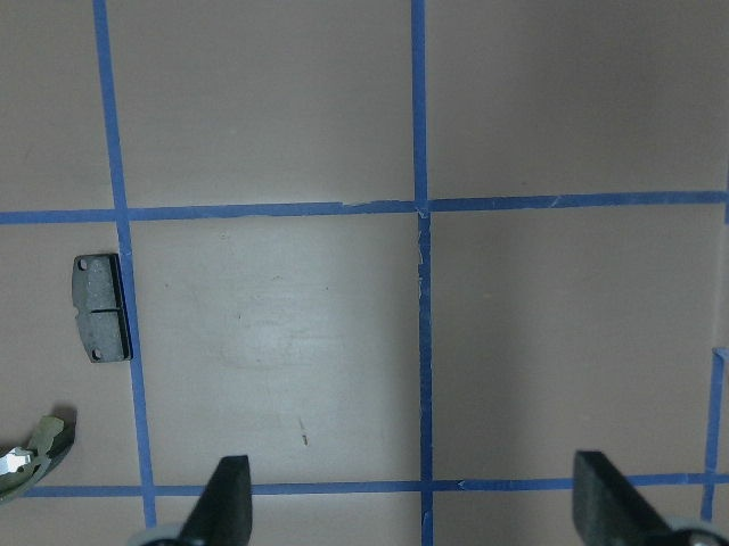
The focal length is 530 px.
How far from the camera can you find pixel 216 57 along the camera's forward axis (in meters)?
0.404

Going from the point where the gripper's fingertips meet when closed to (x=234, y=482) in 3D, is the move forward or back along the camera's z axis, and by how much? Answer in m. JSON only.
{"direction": "back", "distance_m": 0.031}

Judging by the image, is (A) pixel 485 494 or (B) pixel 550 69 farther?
(A) pixel 485 494

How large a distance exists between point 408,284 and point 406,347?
0.172ft

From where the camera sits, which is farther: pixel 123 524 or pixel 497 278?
pixel 123 524

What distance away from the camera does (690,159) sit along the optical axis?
40.9 cm

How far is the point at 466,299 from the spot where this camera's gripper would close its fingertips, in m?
0.280

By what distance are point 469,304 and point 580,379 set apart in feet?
0.369

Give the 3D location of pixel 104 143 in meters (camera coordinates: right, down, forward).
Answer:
(-0.207, -0.103, 0.415)

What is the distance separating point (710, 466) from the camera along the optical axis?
1.467 ft

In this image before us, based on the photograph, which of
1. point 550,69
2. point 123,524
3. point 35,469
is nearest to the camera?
point 550,69

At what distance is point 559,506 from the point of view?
0.455 m

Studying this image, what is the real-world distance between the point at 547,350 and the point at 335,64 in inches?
11.18

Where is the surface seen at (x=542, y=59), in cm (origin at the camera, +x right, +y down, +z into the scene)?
(13.3, -16.3, 40.0)

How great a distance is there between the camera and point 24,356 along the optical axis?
1.452 ft

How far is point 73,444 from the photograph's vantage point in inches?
17.86

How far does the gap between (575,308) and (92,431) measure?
41.9cm

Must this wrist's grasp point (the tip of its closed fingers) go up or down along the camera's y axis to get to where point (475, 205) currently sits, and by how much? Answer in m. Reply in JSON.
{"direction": "up", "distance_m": 0.113}

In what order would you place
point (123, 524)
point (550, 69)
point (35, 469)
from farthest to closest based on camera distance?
point (123, 524) > point (35, 469) > point (550, 69)

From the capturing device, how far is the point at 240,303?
433mm

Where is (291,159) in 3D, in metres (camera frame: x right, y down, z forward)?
(-0.060, -0.091, 0.415)

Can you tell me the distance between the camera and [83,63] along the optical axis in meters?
0.406

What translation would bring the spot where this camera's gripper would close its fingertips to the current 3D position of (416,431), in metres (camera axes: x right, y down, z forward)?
(0.029, 0.075, 0.287)

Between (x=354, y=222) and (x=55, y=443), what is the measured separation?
30.4 centimetres

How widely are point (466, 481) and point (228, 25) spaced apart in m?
0.417

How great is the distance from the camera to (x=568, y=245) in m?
0.421

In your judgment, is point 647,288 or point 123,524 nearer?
point 647,288
